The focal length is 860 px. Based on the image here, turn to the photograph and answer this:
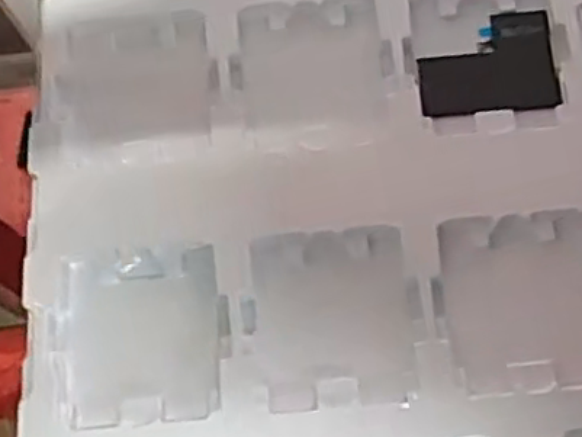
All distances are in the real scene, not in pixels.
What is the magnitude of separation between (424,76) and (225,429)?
22.3 centimetres

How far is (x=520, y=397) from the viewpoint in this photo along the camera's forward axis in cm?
42.3

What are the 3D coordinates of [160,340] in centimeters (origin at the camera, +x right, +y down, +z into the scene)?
(-6.8, 6.3, 45.2)

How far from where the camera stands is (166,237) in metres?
0.465

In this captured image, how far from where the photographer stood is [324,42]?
1.640 ft

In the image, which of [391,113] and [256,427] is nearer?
[256,427]

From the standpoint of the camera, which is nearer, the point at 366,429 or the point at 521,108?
the point at 366,429

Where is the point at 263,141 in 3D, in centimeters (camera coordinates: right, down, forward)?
(-1.5, -4.3, 47.5)

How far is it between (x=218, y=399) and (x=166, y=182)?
12.0 centimetres

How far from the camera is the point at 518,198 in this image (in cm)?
45.2

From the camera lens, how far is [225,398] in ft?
1.426

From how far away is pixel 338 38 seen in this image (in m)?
0.498

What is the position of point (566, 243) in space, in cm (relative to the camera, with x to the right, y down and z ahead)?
(14.7, 1.3, 45.1)

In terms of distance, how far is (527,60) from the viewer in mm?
485

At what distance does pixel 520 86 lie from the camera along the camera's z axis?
48.1 centimetres

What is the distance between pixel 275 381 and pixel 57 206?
15.2 cm

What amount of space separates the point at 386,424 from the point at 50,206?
8.43 inches

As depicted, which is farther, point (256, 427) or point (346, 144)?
point (346, 144)

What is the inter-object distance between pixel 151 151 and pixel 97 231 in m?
0.053

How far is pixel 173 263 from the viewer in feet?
1.515
